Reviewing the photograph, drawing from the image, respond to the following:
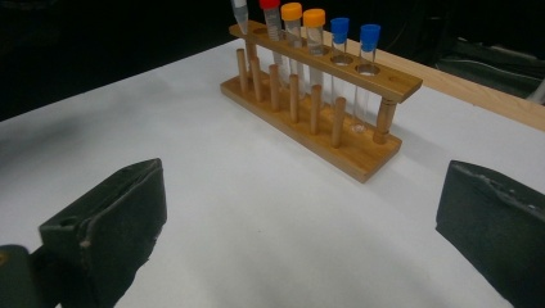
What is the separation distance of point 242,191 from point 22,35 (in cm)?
27.8

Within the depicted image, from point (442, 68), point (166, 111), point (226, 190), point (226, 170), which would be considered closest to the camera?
point (226, 190)

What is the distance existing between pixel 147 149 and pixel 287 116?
16.8cm

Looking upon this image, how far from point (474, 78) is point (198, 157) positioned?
5.864ft

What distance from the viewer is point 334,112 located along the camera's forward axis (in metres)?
0.260

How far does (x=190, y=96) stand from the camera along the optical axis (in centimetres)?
40.3

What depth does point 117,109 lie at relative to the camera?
389 mm

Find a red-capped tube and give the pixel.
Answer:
(270,7)

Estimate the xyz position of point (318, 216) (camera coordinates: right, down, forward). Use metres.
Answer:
(0.041, 0.055, 0.247)

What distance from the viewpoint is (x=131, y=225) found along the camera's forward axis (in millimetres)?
70

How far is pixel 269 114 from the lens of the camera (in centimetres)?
33.7

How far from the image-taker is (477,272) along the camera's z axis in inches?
8.06

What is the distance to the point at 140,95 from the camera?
412 mm

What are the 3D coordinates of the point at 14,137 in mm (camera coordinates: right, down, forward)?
(-328, -20, 354)

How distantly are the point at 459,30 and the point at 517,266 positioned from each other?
2.204 meters

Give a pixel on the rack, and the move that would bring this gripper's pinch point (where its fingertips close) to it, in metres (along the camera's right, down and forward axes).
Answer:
[321,128], offset (0.047, -0.034, 0.200)

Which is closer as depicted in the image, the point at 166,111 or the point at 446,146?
the point at 446,146

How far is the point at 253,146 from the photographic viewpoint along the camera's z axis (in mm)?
317

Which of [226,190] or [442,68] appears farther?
[442,68]
